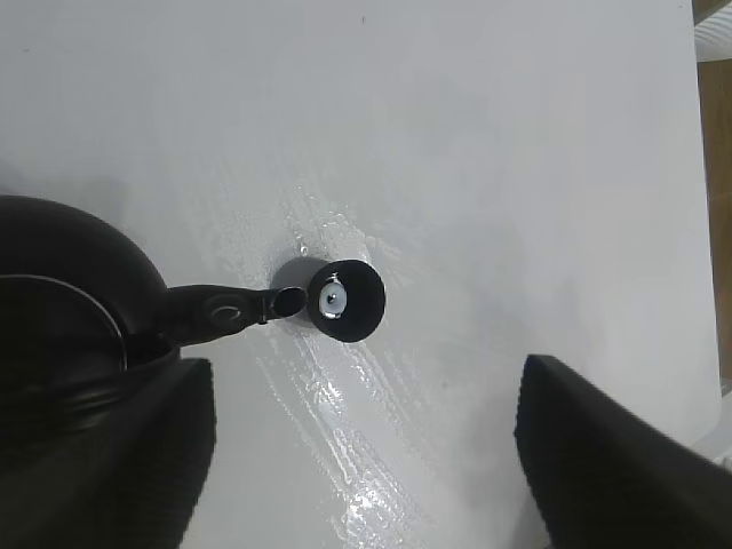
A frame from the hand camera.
which one is more distant the spot at pixel (170, 184) or the spot at pixel (595, 64)
Answer:
the spot at pixel (595, 64)
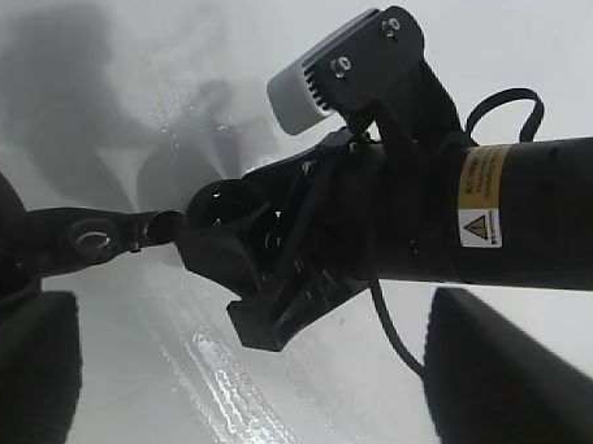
which one is more distant the spot at pixel (4, 373) or the spot at pixel (138, 149)
Answer:
the spot at pixel (138, 149)
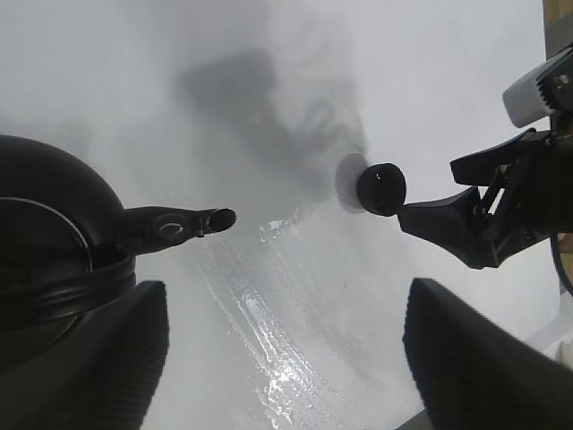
which one is more distant the spot at pixel (431, 158) or the spot at pixel (16, 190)
Answer:
the spot at pixel (431, 158)
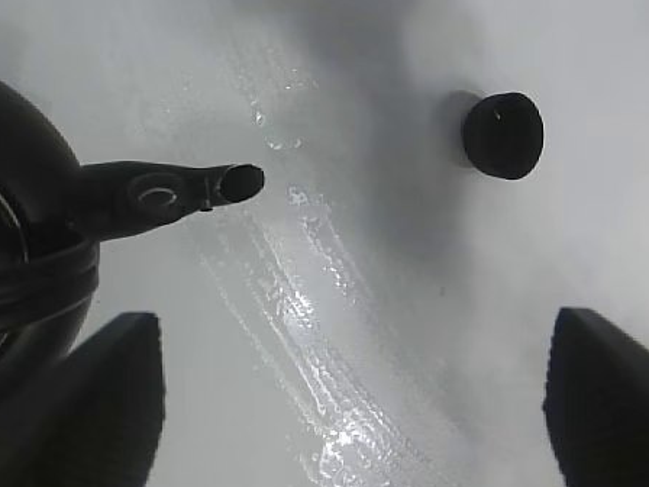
which one is more distant the spot at pixel (26, 0) or the spot at pixel (481, 302)
Answer:
the spot at pixel (481, 302)
